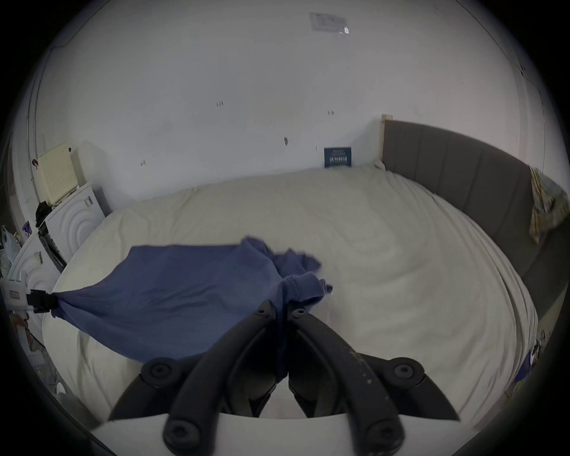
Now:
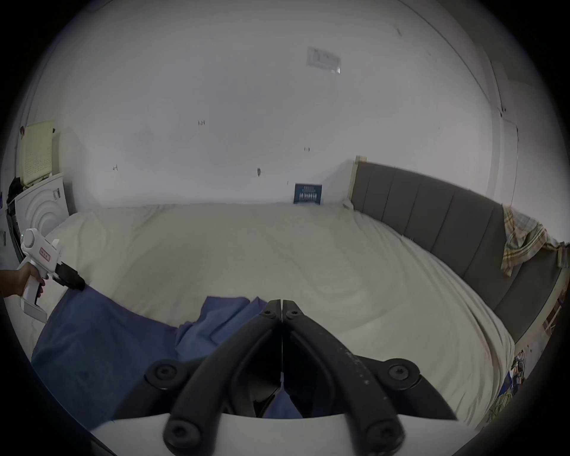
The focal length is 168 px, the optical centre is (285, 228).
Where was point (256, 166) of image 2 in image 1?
[282, 136]
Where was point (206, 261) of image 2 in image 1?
[246, 229]
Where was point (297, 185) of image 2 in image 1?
[325, 150]
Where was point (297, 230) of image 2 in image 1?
[331, 193]
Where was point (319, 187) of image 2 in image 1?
[348, 149]
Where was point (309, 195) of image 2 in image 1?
[339, 158]
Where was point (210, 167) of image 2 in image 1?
[237, 144]
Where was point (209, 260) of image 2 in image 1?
[249, 228]
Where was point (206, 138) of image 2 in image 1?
[228, 117]
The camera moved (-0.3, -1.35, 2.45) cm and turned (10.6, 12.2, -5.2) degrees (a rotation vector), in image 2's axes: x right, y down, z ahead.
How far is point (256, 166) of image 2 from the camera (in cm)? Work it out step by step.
In image 1: (282, 136)
Lens distortion: too large to triangulate
Estimated depth ~ 89.8 cm
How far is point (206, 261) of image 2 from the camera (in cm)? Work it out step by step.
In image 1: (246, 229)
Lens distortion: too large to triangulate
Estimated depth ~ 41.1 cm
